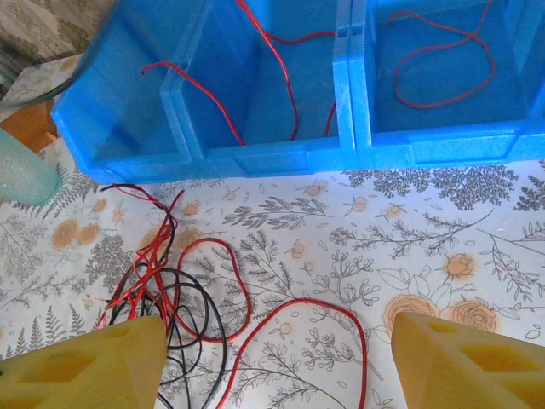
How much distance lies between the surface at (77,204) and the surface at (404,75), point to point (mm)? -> Around 428 millimetres.
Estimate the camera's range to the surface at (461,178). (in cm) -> Looks like 28.2 centimetres.
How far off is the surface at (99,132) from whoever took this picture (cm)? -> Approximately 38.2 centimetres.
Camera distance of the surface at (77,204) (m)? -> 0.434 metres, roughly.
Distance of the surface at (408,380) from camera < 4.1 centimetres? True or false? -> false
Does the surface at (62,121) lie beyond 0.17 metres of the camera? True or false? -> true
